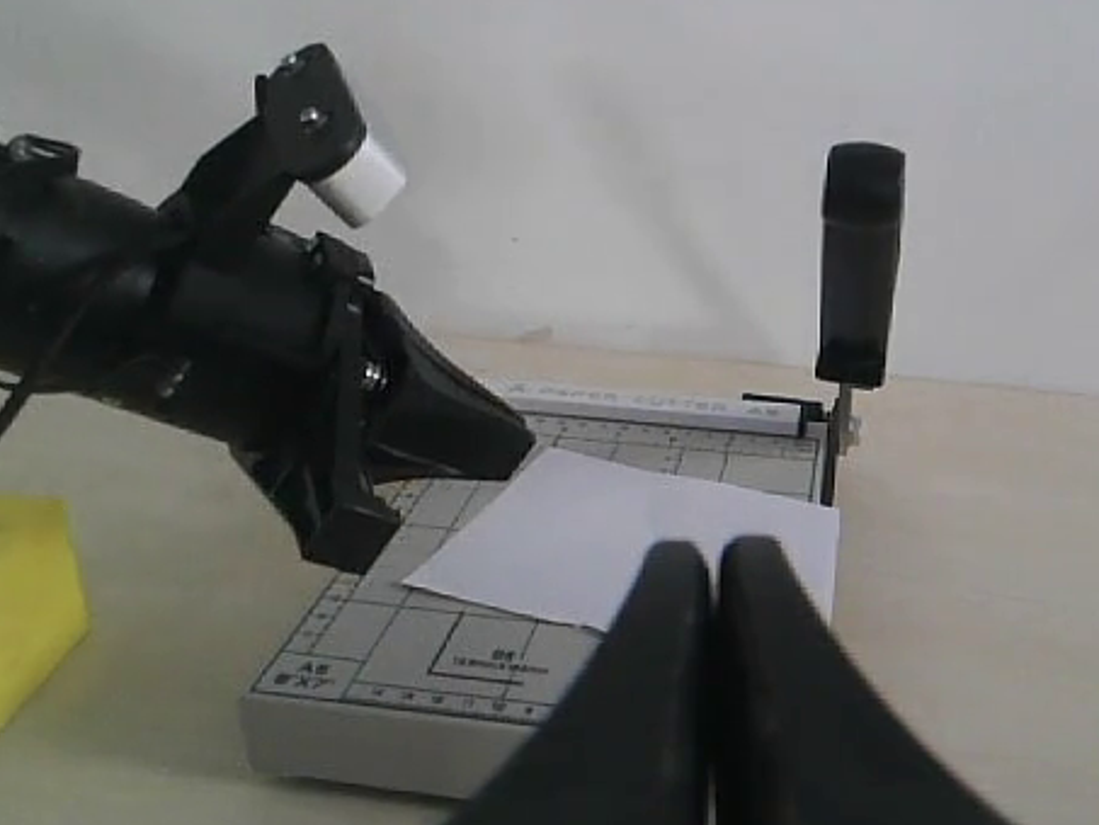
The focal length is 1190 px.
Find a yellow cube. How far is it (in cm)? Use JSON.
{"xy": [13, 578], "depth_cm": 42.7}
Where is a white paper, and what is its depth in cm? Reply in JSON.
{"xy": [559, 547], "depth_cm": 46.8}
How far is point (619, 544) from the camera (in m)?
0.471
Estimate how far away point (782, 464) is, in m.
0.532
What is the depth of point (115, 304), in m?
0.330
